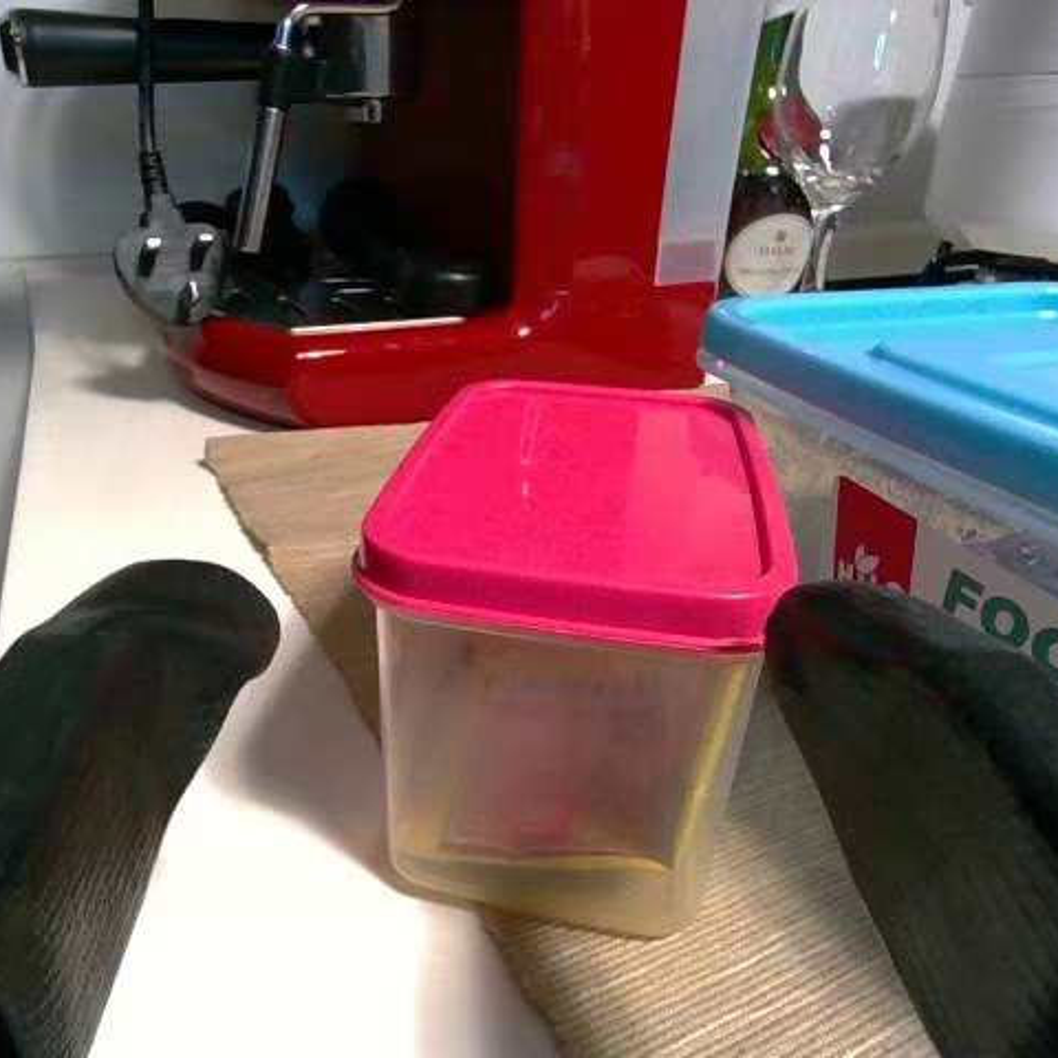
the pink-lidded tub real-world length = 107 mm
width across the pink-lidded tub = 55 mm
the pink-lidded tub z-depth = 123 mm
